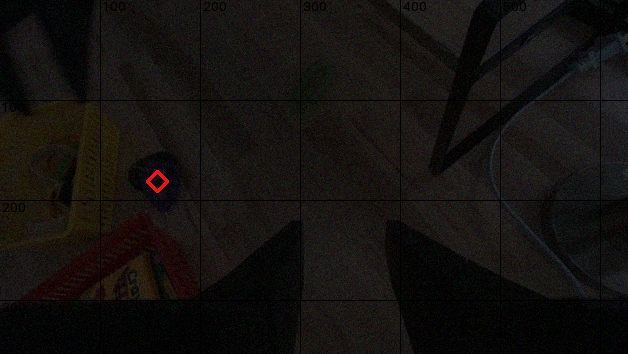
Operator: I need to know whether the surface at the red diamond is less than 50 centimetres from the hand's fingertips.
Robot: Yes.
